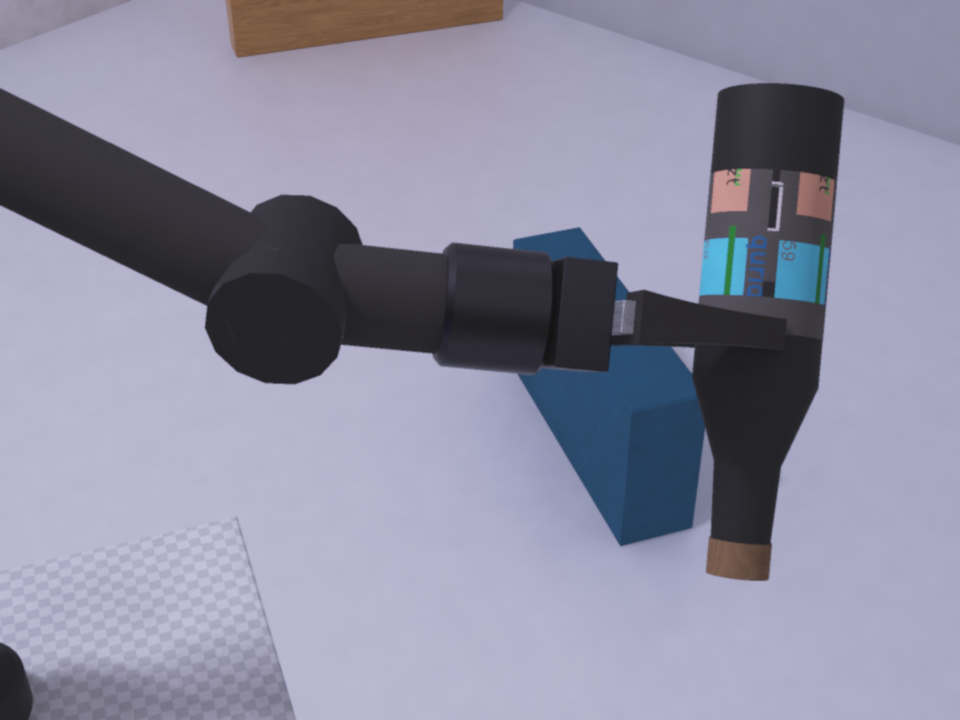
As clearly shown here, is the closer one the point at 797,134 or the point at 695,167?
the point at 797,134

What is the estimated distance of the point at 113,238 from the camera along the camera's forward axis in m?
0.591

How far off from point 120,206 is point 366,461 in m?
1.581

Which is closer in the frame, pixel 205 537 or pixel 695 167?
pixel 205 537

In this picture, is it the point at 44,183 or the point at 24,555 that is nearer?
the point at 44,183

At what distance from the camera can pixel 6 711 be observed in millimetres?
856

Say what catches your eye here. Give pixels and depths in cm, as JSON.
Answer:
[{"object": "bottle", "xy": [770, 279], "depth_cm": 62.3}]

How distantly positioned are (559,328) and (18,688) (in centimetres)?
47.9

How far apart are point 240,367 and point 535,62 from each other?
282.0 cm

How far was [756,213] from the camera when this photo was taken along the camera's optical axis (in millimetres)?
626

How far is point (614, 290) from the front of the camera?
23.88 inches

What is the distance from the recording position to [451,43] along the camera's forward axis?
3408mm

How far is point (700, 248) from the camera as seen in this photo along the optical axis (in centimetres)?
264.7

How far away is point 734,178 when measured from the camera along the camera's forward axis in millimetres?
633

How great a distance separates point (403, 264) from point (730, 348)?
156 millimetres

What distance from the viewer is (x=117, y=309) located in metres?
2.485

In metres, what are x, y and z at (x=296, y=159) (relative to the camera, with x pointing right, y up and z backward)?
(-0.397, 0.434, -2.933)

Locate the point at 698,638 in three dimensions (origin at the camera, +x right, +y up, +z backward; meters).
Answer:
(0.299, -0.382, -1.859)
